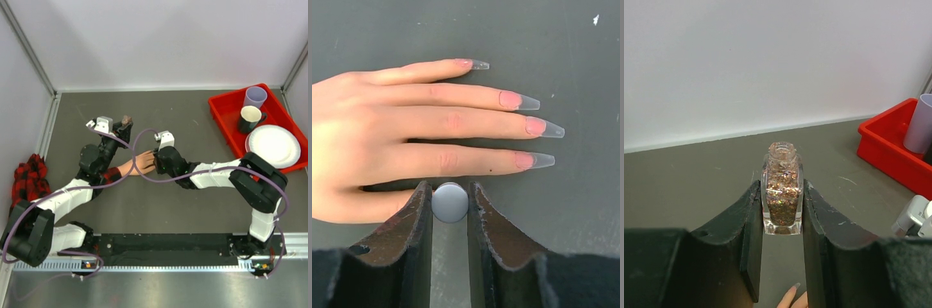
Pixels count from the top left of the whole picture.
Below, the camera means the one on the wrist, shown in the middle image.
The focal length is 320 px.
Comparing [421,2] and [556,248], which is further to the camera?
[421,2]

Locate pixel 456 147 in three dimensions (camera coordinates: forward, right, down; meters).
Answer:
(0.170, -0.005, -0.004)

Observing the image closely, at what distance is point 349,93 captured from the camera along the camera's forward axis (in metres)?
0.17

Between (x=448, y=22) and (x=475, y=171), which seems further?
(x=448, y=22)

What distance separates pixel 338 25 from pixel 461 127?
0.385ft

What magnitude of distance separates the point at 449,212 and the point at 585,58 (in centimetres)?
12.1

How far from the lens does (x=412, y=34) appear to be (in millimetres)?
200

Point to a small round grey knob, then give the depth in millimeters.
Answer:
[450, 202], 128 millimeters

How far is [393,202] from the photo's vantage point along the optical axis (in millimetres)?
172

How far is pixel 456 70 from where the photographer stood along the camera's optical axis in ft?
0.60

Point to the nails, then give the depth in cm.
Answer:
(517, 102), 17.7 cm

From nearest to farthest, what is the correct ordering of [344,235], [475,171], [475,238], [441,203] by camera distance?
[475,238]
[441,203]
[475,171]
[344,235]

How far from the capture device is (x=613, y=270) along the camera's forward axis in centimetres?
3.4

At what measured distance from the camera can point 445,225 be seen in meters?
0.18

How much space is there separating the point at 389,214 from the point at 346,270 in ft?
0.47

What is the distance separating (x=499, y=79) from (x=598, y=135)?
64 millimetres

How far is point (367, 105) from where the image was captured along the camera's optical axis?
16.6 cm

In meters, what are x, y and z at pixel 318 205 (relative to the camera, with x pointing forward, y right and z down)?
(0.168, -0.078, 0.027)

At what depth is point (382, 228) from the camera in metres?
0.09
